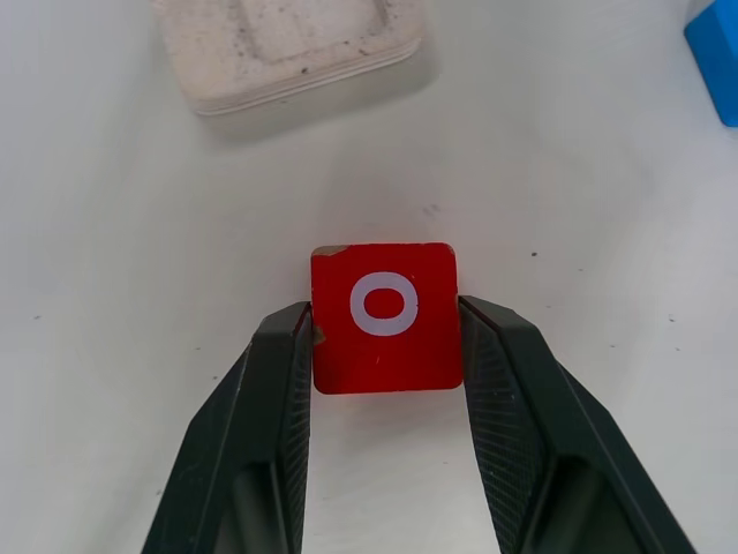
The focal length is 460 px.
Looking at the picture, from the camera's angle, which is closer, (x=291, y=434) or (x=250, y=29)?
(x=291, y=434)

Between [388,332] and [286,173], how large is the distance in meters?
0.045

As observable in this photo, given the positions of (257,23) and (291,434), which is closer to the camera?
(291,434)

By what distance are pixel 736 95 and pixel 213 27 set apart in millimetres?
124

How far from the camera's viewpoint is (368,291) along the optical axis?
9.5cm

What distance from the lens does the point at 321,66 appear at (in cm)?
10.0

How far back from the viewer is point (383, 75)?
4.30 inches

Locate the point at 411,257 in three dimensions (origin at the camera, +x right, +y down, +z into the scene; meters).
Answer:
(0.010, -0.004, 0.097)

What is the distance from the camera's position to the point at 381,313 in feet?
0.312

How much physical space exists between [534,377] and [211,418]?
4.7 centimetres

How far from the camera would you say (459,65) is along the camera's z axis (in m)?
0.111

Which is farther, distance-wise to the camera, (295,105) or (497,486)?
(295,105)

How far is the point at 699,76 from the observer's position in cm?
11.8

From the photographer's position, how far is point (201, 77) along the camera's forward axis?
3.77 inches

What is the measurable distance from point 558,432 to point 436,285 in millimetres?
42

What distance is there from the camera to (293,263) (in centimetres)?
10.8

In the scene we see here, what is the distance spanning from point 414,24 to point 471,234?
0.163 ft

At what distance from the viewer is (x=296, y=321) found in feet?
0.275

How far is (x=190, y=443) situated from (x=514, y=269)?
82mm

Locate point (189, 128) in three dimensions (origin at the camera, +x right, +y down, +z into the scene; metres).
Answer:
(-0.040, -0.035, 0.106)

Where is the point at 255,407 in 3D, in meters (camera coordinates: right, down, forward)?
(-0.015, 0.019, 0.065)
